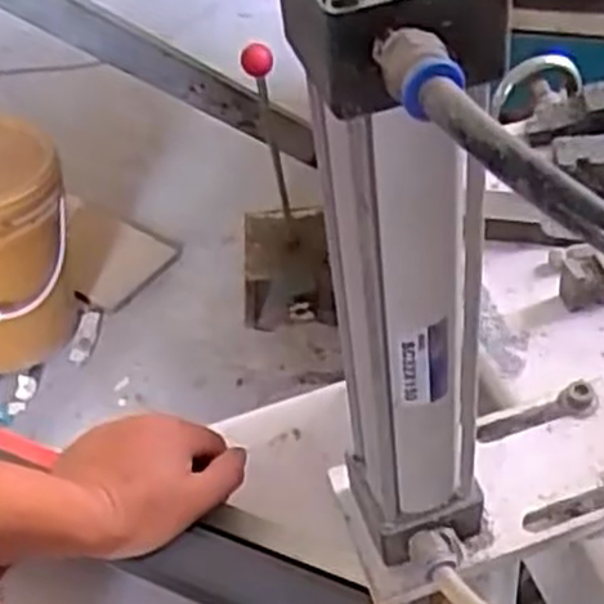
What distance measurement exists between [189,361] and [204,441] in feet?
3.880

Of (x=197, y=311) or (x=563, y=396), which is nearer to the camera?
(x=563, y=396)

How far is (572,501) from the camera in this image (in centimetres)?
38.5

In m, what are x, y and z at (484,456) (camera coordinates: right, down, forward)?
(0.082, 0.069, 0.405)

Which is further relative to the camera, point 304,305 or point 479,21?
point 304,305

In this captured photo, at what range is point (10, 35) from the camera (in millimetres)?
2581

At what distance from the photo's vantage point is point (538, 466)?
15.62 inches

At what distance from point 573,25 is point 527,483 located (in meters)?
0.873

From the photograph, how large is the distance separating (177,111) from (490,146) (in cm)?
237.1

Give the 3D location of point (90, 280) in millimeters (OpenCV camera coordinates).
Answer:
(-421, -41, 1916)

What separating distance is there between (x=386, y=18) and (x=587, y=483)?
0.251 m

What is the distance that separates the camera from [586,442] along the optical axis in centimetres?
40.2

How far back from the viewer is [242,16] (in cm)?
282.8

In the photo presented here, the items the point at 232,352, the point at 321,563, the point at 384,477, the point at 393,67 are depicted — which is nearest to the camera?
the point at 393,67

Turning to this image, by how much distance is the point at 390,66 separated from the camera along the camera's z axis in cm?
20.4

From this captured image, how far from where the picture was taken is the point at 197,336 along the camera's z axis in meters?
1.766

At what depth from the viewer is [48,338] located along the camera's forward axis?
181.7 cm

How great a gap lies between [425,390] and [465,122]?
0.134m

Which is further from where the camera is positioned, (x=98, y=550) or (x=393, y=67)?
(x=98, y=550)

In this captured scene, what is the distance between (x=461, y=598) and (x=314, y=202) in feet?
4.699

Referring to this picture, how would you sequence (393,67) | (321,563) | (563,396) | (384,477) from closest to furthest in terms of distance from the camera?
(393,67) → (384,477) → (563,396) → (321,563)

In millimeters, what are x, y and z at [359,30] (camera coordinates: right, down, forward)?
(13, -58, 203)

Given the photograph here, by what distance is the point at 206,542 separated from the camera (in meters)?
0.545
